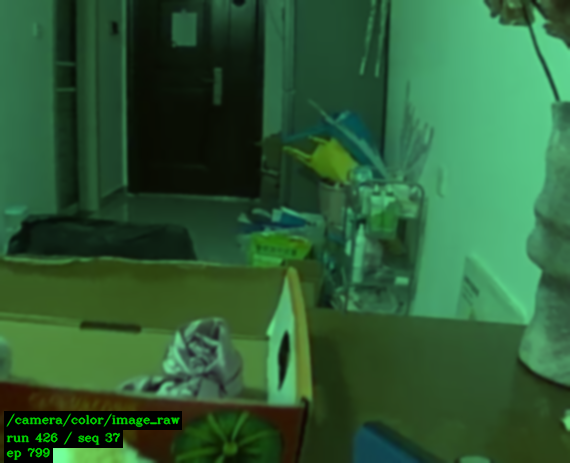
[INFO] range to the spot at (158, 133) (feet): 15.8
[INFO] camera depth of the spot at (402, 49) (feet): 8.3
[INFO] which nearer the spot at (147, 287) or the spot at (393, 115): spot at (147, 287)
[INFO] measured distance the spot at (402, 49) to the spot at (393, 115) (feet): 1.2
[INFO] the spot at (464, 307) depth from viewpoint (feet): 4.6
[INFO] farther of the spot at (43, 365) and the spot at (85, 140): spot at (85, 140)
